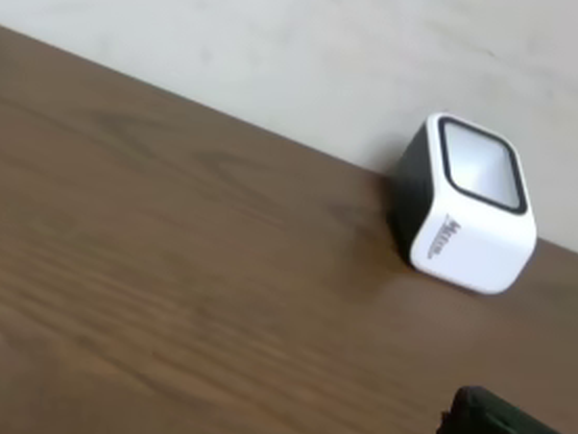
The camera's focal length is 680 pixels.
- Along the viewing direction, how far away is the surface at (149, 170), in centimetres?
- 47.6 cm
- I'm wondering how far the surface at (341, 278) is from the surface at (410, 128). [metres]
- 0.223 m
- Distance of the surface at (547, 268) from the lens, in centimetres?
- 66.5 cm
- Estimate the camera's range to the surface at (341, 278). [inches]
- 19.0 in
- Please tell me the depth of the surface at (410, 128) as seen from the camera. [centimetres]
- 65.1 cm
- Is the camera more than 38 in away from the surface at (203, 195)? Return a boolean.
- false
